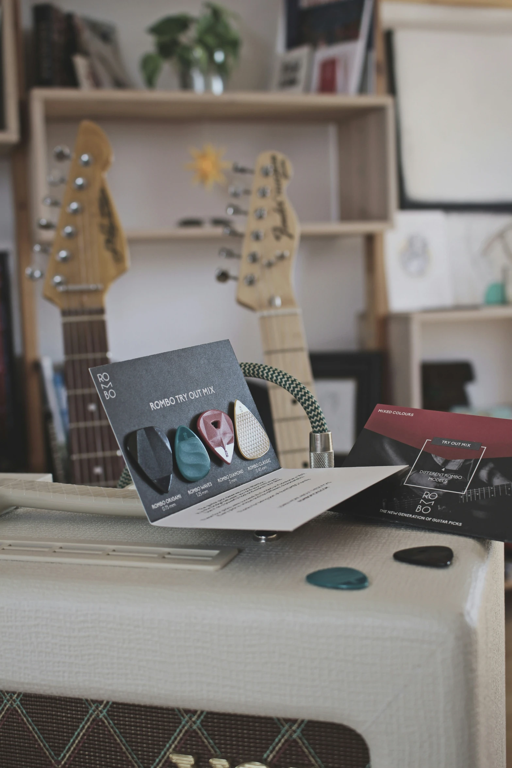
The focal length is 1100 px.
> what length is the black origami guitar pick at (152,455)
0.037 m.
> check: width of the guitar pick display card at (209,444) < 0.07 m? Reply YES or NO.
NO.
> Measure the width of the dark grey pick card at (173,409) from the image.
0.087 m.
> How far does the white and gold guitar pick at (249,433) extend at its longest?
0.038 m.
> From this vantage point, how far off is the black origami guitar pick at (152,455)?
0.598 m.
